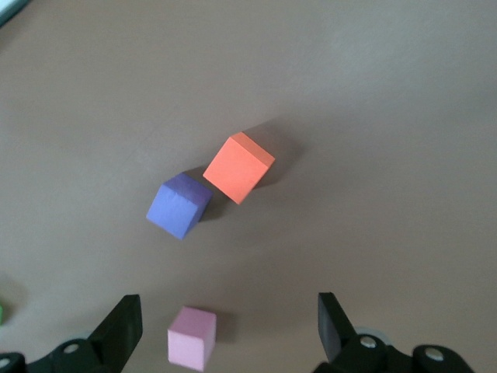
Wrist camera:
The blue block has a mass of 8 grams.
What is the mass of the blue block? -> 8 grams
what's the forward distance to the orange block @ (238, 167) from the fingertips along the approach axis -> 0.211 m
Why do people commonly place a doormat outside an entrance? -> A doormat allows people to wipe dirt and moisture from their shoes before entering.
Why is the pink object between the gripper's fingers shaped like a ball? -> The pink object is not shaped like a ball; it is a block with flat faces.
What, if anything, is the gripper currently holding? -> Nothing
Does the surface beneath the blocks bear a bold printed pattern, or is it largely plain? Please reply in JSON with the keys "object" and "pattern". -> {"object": "surface", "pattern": "largely plain"}
